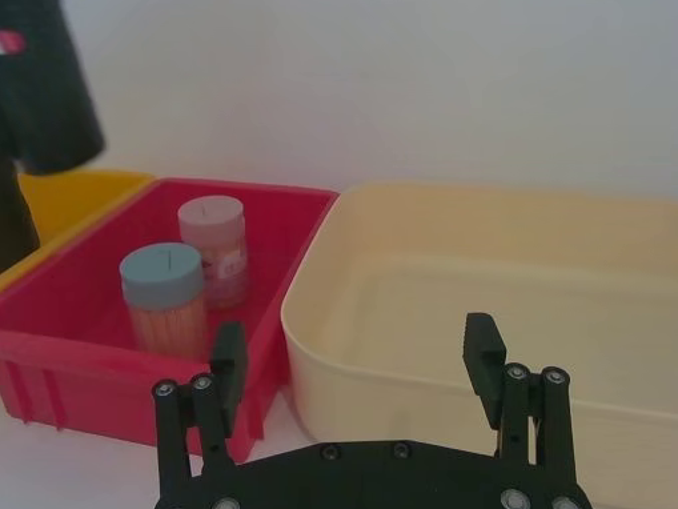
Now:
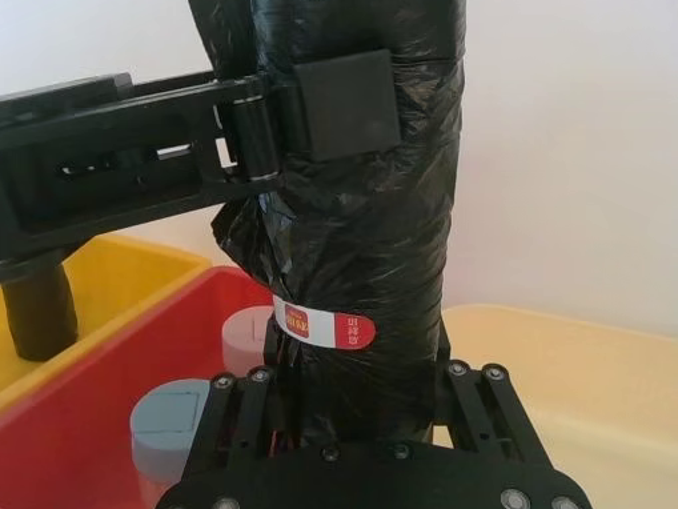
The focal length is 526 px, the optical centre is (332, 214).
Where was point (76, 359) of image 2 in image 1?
[57, 249]
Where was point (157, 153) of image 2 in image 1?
moved
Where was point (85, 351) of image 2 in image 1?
[64, 243]
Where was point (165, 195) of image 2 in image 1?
moved
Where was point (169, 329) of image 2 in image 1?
[129, 228]
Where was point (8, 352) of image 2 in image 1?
out of view
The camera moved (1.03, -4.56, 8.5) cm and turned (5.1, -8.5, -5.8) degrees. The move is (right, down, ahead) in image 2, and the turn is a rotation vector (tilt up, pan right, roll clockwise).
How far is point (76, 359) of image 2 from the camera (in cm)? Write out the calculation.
Match in image 1: (57, 249)
Lens distortion: small
Without the rotation = (57, 249) rotated by (-5.1, 8.5, 5.8) degrees = (144, 270)
Shift in y = 270 - 359 = -89 px
Pixels from centre = 270 - 214 = 56 px
Depth = (focal length · move down - pixels from centre · move ahead) / shift = (526 · (-4.56) - 56 · 8.5) / (-89) = (-2398.56 - 476) / (-89) = -2874.56 / (-89) = 32.3 cm
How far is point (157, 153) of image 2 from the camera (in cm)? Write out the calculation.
Match in image 1: it moved, so can't triangulate
Depth by eye ≈ 9.0 cm
